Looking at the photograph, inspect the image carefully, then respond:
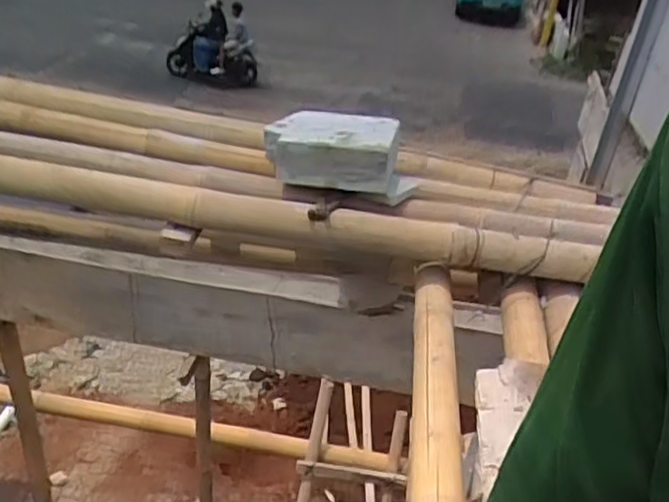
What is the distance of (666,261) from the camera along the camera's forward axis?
0.720 ft

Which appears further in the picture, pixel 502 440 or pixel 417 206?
pixel 417 206

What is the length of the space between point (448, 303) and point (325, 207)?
25.8 centimetres

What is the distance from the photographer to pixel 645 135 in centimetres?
178.4

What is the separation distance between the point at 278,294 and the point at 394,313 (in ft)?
1.139

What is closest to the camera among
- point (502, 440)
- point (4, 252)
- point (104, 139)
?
point (502, 440)

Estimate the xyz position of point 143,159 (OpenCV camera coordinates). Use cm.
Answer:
(-33.3, -15.9, 113.6)

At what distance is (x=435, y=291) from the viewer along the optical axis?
3.597 feet

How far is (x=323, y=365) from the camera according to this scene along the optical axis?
1.983 metres

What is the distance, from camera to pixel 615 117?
1.930 meters

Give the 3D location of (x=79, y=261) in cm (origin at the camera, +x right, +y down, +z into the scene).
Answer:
(-73.6, 3.0, 187.9)

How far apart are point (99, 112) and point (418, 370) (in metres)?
0.738

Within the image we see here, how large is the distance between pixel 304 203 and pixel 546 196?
452 millimetres

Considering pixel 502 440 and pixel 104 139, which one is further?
pixel 104 139

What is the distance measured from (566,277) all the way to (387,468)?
1.927 m

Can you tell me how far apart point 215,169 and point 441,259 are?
0.430 metres

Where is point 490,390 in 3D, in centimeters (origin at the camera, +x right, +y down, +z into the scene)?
(21.5, 19.2, 89.7)

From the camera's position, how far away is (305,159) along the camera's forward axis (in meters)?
1.037

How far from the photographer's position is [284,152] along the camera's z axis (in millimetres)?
1023

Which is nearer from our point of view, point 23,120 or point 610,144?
point 23,120

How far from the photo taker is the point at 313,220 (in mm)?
1066

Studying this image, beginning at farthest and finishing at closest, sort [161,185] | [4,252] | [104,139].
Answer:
[4,252]
[104,139]
[161,185]

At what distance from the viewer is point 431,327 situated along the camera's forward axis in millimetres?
1009
